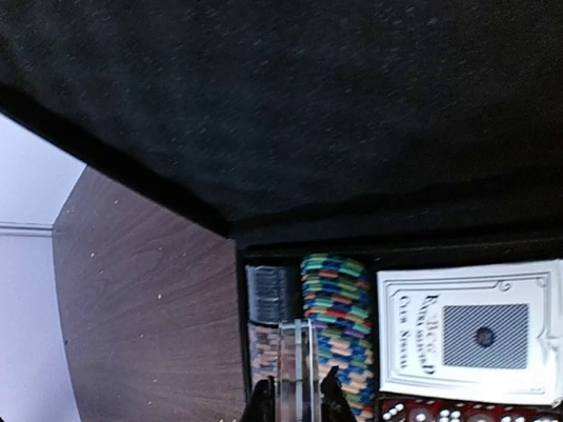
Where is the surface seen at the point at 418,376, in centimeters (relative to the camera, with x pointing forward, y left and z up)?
(15.0, -6.5, -8.0)

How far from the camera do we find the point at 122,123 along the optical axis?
0.15 meters

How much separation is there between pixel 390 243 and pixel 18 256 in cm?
97.6

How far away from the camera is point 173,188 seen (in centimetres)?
20.0

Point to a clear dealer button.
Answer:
(297, 359)

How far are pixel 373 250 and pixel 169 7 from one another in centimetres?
13.0

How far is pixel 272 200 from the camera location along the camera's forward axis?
197 mm

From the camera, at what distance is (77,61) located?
0.11 meters

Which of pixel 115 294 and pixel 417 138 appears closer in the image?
pixel 417 138

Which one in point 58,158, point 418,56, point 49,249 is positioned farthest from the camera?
point 49,249

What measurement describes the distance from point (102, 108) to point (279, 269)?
12.7cm

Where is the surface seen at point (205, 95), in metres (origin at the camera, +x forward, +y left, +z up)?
(0.125, 0.028, 0.042)

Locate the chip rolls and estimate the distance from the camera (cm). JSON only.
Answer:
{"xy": [336, 312], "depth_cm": 17.4}

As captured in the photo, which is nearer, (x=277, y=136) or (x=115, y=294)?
(x=277, y=136)

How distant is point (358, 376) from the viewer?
6.65 inches

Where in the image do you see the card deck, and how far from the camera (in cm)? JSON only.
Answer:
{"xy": [473, 333], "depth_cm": 13.4}

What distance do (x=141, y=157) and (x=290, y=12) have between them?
0.407 ft

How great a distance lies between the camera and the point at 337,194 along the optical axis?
173 mm

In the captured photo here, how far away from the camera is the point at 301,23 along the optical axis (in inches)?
3.49

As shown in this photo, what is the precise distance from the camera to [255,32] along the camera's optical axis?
0.09m
